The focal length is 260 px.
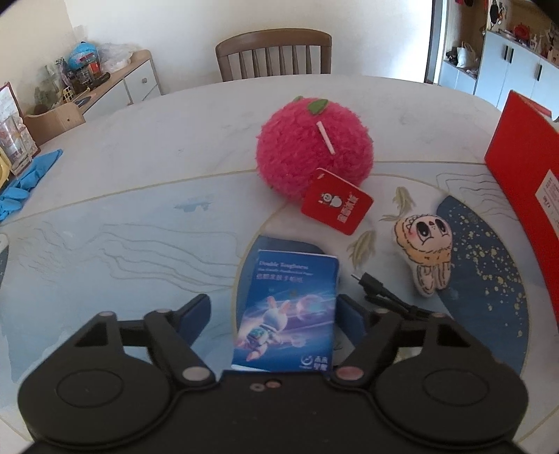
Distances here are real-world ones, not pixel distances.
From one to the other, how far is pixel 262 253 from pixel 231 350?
0.211 ft

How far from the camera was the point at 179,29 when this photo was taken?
75.2 cm

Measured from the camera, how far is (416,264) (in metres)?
0.151

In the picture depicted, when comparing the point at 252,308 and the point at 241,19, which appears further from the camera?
the point at 241,19

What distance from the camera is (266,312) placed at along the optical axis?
5.31 inches

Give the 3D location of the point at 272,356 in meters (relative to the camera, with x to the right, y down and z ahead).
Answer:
(-0.001, 0.059, 0.119)

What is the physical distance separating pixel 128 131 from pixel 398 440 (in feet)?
1.567

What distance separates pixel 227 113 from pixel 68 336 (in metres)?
0.338

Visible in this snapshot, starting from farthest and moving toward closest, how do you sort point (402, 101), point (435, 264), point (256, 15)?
point (256, 15) → point (402, 101) → point (435, 264)

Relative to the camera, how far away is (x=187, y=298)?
17.4 cm

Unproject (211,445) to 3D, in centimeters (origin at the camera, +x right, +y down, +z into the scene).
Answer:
(-1.2, 4.0, 3.8)

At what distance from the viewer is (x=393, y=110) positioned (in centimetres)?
32.2

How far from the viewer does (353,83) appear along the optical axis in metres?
0.388

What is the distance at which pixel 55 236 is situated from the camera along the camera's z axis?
0.230 m

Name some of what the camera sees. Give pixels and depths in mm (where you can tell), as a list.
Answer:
- pink plush (314,145): 167 mm
- red box (528,168)
- blue tissue pack (288,311): 134 mm
- red tag (336,200): 178 mm

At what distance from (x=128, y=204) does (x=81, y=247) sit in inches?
2.75

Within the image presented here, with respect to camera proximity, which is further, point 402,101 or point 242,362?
point 402,101

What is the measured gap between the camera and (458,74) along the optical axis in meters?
1.735
